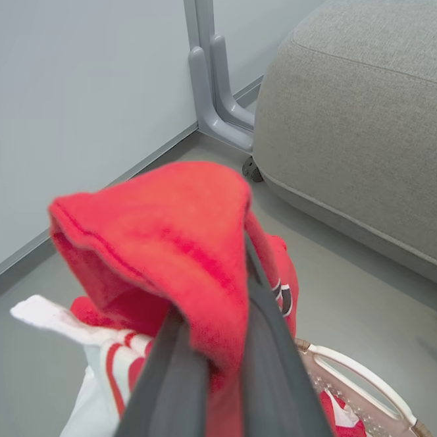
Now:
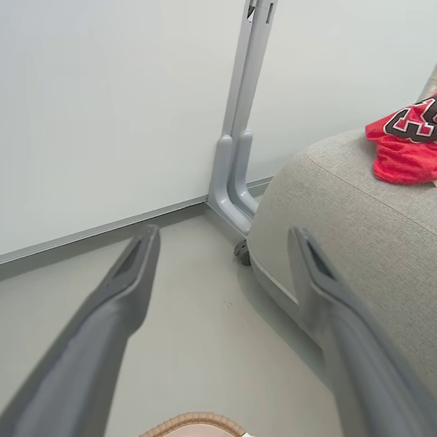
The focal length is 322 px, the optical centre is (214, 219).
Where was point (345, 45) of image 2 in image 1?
out of view
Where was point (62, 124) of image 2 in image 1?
[16, 96]
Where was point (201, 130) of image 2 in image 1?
[168, 51]
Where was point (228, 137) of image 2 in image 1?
[199, 49]
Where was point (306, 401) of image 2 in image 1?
[354, 293]
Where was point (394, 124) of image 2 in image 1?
out of view
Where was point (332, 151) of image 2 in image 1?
[322, 26]
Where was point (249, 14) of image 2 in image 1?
out of view
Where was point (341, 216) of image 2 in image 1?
[351, 101]
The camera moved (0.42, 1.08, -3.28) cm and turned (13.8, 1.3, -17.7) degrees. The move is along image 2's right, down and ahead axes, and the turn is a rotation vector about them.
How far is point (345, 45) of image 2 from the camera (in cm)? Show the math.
In image 1: out of view, so can't triangulate
Depth by eye ≈ 81.7 cm
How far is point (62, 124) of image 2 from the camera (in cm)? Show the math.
In image 1: (16, 96)
Lens distortion: small
Corrected for the turn = (16, 96) rotated by (-13.8, -1.3, 17.7) degrees = (54, 126)
Parallax in x = 54 − 62 = -8 px, too small to triangulate
Depth by eye ≈ 49.4 cm
